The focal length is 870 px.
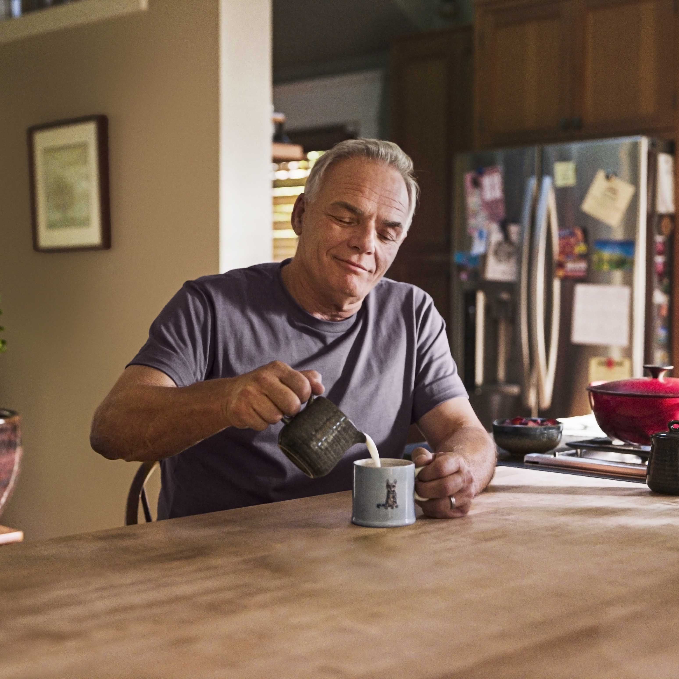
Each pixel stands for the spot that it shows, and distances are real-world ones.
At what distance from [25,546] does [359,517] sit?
454mm

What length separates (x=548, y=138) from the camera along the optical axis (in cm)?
408

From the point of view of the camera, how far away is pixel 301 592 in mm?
943

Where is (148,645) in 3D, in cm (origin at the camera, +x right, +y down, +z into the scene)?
(-17, 28, 79)

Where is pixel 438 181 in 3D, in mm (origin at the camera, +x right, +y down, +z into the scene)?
(550, -884, 4844)

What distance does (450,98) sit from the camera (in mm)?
4762

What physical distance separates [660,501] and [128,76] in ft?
7.41

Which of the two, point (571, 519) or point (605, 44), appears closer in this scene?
point (571, 519)

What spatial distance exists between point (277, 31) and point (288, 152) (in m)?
2.59

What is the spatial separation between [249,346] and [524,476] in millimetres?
584

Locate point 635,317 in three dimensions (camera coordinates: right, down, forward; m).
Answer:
(1.21, -0.09, 3.54)

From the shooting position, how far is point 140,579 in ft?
3.22

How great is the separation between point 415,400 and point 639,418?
0.46 metres

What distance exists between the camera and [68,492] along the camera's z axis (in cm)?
321

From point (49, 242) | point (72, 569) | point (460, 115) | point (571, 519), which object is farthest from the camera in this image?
point (460, 115)

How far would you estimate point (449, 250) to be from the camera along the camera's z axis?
15.7 ft

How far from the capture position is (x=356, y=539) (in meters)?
1.17

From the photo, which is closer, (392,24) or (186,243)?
(186,243)

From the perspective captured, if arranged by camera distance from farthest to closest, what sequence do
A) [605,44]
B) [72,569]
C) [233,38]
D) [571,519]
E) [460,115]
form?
[460,115]
[605,44]
[233,38]
[571,519]
[72,569]

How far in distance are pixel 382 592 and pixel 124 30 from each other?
2.52m

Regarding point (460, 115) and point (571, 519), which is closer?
point (571, 519)

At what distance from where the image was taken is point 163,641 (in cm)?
80

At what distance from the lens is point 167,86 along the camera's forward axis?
2834mm
